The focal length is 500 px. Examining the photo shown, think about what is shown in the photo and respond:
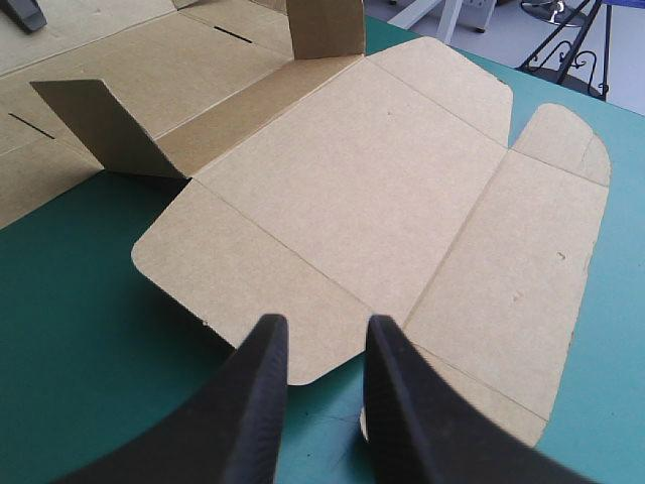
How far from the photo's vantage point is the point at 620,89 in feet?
7.194

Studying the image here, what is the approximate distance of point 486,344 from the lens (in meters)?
0.335

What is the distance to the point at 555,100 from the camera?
60.9 cm

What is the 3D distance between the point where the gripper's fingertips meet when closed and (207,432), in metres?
0.054

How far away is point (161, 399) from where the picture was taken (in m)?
0.281

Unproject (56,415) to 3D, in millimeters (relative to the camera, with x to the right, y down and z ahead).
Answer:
(-141, 105, 268)

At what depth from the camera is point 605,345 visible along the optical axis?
34.8 cm

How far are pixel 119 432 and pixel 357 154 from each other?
0.273 meters

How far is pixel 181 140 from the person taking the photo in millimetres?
445

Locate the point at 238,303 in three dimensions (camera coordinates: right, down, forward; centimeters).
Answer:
(-5.0, 5.1, 30.0)

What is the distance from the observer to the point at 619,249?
42.3 cm

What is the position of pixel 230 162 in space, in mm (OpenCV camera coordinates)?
(-70, -43, 380)

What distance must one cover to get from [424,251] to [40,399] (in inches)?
10.56

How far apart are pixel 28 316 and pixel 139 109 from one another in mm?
244

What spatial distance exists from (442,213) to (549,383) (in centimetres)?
15.5

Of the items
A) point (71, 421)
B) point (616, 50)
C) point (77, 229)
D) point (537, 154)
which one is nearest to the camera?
point (71, 421)

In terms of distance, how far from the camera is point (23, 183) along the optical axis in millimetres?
395

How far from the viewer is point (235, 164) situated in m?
0.381

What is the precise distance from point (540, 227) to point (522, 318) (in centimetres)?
10.8

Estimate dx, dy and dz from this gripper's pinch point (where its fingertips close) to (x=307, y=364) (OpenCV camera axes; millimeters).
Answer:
(-9, 52, 166)

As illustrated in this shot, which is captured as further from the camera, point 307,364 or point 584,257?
point 584,257

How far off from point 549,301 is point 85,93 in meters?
0.360

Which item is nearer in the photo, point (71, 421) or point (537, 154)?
point (71, 421)

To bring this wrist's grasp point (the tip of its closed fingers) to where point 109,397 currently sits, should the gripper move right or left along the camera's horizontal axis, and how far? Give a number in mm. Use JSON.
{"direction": "left", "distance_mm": 119}

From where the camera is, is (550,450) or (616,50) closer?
(550,450)

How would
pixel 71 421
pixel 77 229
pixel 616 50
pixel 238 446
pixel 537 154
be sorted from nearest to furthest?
1. pixel 238 446
2. pixel 71 421
3. pixel 77 229
4. pixel 537 154
5. pixel 616 50

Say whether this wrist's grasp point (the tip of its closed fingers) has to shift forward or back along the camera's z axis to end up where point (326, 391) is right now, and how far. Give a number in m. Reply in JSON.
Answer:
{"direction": "forward", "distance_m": 0.174}
